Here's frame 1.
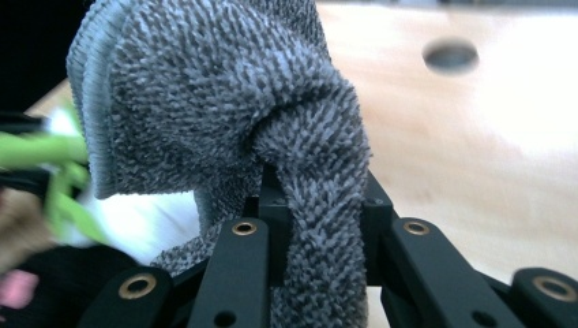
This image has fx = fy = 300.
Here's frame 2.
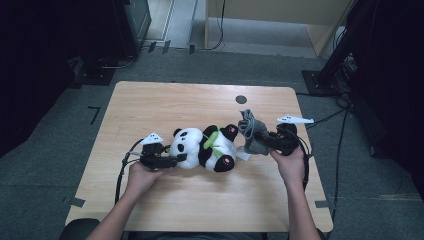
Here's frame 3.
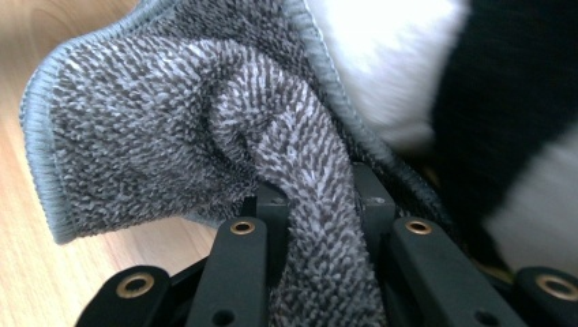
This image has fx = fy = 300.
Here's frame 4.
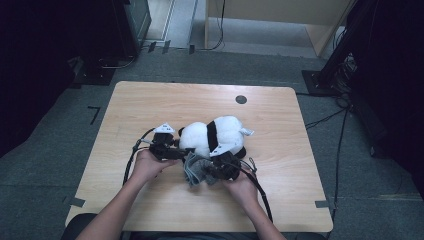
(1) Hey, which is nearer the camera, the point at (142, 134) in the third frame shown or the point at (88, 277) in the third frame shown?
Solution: Between the point at (142, 134) in the third frame shown and the point at (88, 277) in the third frame shown, the lens is nearest to the point at (142, 134) in the third frame shown.
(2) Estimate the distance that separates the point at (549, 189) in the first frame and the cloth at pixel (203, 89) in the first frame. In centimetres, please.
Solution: The estimated distance from the cloth at pixel (203, 89) in the first frame to the point at (549, 189) in the first frame is 24.3cm.
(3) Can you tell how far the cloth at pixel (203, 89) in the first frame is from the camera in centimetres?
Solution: The cloth at pixel (203, 89) in the first frame lies at roughly 7.5cm from the camera.
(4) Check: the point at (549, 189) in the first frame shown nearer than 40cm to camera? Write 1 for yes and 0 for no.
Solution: 1
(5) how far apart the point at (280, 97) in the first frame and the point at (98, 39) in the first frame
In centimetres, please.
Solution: Going straight from the point at (280, 97) in the first frame to the point at (98, 39) in the first frame covers 4.7cm.
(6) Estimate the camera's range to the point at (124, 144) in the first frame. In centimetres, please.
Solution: In camera coordinates, the point at (124, 144) in the first frame has a depth of 8.4cm.
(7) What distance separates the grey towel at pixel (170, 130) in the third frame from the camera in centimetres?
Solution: The grey towel at pixel (170, 130) in the third frame appears at a camera distance of 8.4cm.
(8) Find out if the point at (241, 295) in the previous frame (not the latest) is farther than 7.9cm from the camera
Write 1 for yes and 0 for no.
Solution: 0
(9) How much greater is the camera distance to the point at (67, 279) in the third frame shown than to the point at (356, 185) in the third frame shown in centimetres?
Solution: From the camera, the point at (67, 279) in the third frame shown is more distant than the point at (356, 185) in the third frame shown by 4.8cm.
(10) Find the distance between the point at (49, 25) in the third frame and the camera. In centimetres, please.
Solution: Measured from the camera, the point at (49, 25) in the third frame is 20.1cm away.
